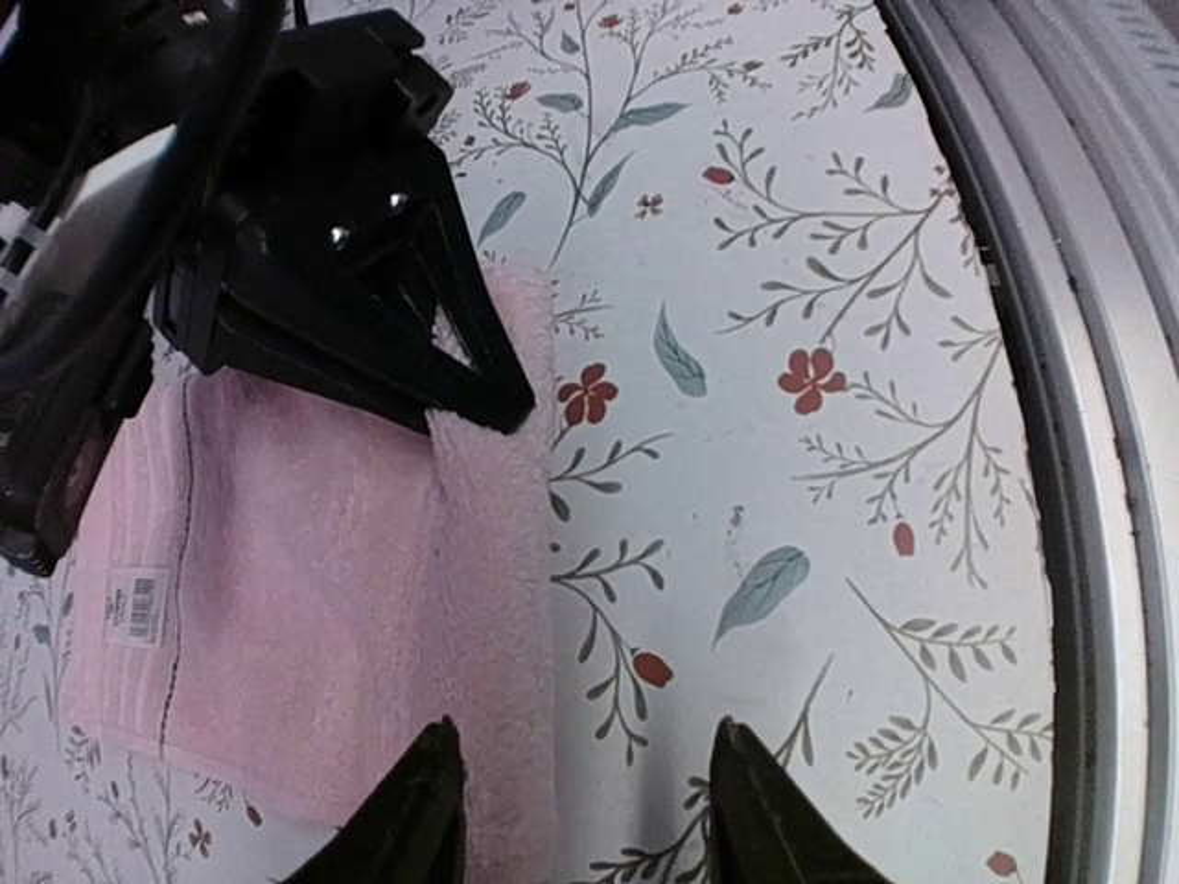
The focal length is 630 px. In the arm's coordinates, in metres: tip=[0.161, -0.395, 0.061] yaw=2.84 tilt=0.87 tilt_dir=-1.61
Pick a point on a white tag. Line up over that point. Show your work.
White tag: at (137, 597)
Spot straight below the gripper: (653, 723)
Error right in the picture ≈ -0.201 m
Error up in the picture ≈ 0.029 m
Picture right, in the arm's axes = (cos(yaw), sin(yaw)) = (cos(2.84), sin(2.84)) = (-0.955, 0.297)
Picture up, in the arm's axes = (-sin(yaw), cos(yaw)) = (-0.297, -0.955)
Move = error right × picture right + error up × picture up = -0.201 × (-0.955, 0.297) + 0.029 × (-0.297, -0.955) = (0.183, -0.087) m
Target = tip + move = (0.161, -0.395) + (0.183, -0.087) = (0.344, -0.482) m
Distance to move = √(0.183² + (-0.087)²) = 0.203 m
Already lined up (within 0.02 m)? 0.203 ≥ 0.02, so no
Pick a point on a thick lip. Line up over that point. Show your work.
Thick lip: at (1050, 127)
Spot straight below the gripper: (653, 723)
Error right in the picture ≈ 0.154 m
Error up in the picture ≈ 0.171 m
Picture right, in the arm's axes = (cos(yaw), sin(yaw)) = (cos(2.84), sin(2.84)) = (-0.955, 0.297)
Picture up, in the arm's axes = (-sin(yaw), cos(yaw)) = (-0.297, -0.955)
Move = error right × picture right + error up × picture up = 0.154 × (-0.955, 0.297) + 0.171 × (-0.297, -0.955) = (-0.198, -0.118) m
Target = tip + move = (0.161, -0.395) + (-0.198, -0.118) = (-0.037, -0.513) m
Distance to move = √((-0.198)² + (-0.118)²) = 0.230 m
Already lined up (within 0.02 m)? 0.230 ≥ 0.02, so no
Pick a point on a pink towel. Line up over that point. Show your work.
Pink towel: at (314, 581)
Spot straight below the gripper: (653, 723)
Error right in the picture ≈ -0.098 m
Error up in the picture ≈ 0.036 m
Picture right, in the arm's axes = (cos(yaw), sin(yaw)) = (cos(2.84), sin(2.84)) = (-0.955, 0.297)
Picture up, in the arm's axes = (-sin(yaw), cos(yaw)) = (-0.297, -0.955)
Move = error right × picture right + error up × picture up = -0.098 × (-0.955, 0.297) + 0.036 × (-0.297, -0.955) = (0.083, -0.063) m
Target = tip + move = (0.161, -0.395) + (0.083, -0.063) = (0.244, -0.458) m
Distance to move = √(0.083² + (-0.063)²) = 0.104 m
Already lined up (within 0.02 m)? 0.104 ≥ 0.02, so no
